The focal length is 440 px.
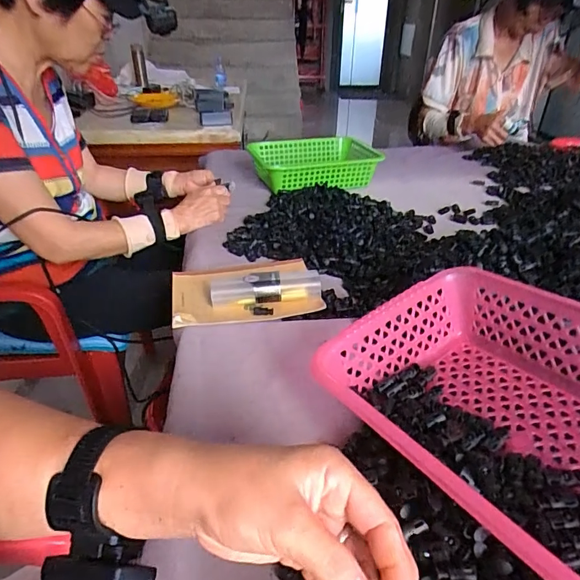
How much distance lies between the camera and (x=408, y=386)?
0.440 metres

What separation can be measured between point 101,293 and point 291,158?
611mm

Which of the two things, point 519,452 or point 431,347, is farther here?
point 431,347

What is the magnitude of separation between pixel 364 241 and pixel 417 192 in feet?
1.437

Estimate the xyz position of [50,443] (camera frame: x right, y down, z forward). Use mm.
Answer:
(-153, 98, 278)

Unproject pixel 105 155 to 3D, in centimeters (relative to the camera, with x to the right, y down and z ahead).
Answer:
(-75.7, -55.1, 179.0)

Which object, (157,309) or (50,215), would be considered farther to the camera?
(157,309)

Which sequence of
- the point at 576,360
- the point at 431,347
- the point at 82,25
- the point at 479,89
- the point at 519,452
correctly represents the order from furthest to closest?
the point at 479,89, the point at 82,25, the point at 431,347, the point at 576,360, the point at 519,452

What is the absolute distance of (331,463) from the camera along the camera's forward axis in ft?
0.808

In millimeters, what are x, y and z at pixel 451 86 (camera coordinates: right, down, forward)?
(500, -628, 1348)

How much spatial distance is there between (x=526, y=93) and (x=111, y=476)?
160.7 centimetres

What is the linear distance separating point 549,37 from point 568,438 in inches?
52.53

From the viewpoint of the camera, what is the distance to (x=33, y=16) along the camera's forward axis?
64.6 centimetres

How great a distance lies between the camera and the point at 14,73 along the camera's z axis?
2.431 ft

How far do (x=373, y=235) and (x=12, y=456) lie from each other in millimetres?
631

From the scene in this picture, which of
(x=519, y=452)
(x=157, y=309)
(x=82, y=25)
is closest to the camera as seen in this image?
(x=519, y=452)

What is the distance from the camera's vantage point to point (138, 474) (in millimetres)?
251

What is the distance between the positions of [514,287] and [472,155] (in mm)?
992

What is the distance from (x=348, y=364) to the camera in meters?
0.436

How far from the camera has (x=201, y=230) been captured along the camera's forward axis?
2.820ft

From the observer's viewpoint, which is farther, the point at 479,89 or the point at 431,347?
the point at 479,89

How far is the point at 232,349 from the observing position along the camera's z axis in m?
0.530

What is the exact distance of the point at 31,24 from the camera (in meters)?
0.660
